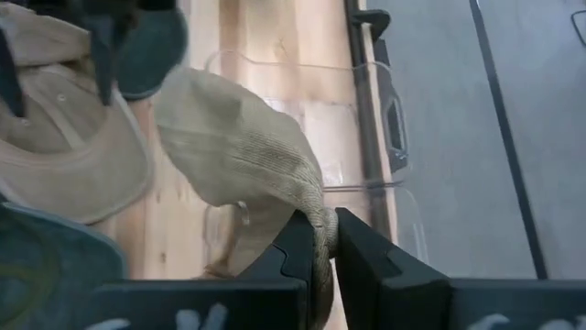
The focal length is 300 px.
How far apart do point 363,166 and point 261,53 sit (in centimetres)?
24.7

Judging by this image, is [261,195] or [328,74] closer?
[261,195]

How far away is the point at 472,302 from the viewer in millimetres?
36

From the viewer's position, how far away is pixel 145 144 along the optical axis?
0.405m

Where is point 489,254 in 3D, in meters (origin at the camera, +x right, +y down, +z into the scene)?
(0.985, 0.441, 1.484)

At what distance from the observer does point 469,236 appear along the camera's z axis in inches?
58.30

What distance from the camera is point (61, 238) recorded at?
33.0 centimetres

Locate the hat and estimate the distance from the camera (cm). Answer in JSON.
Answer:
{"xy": [244, 150], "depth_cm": 11.5}

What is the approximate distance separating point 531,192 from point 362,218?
172.3 centimetres

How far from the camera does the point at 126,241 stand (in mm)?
372

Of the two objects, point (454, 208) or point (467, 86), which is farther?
point (467, 86)

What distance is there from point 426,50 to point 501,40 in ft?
2.085

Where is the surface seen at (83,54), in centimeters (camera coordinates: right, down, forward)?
(-26.6, -14.2, 37.1)

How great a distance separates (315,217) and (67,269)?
381 millimetres

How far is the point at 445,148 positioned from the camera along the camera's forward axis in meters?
1.577

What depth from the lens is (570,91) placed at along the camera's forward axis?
1.961 meters

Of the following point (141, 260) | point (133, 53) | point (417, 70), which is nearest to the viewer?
point (141, 260)

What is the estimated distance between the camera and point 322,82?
498 mm
